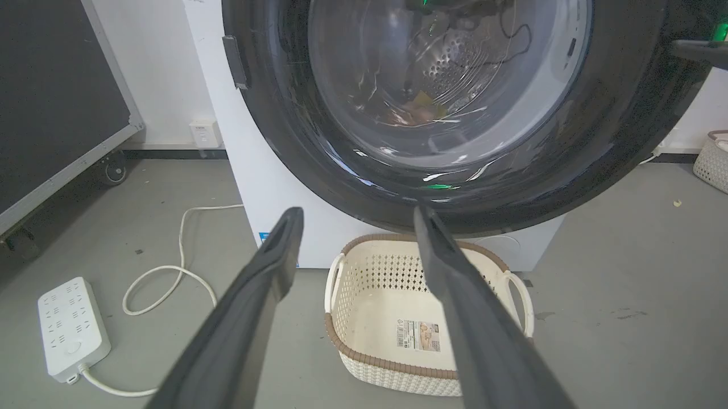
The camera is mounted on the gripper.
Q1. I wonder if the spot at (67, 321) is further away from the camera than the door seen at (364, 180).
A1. yes

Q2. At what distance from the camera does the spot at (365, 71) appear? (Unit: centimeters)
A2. 40.8 cm

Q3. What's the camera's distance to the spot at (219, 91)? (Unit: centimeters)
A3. 39.3 cm

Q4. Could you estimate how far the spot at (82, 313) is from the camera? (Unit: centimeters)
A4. 55.3 cm

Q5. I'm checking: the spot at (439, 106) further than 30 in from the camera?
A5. no

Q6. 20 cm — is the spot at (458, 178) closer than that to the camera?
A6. no

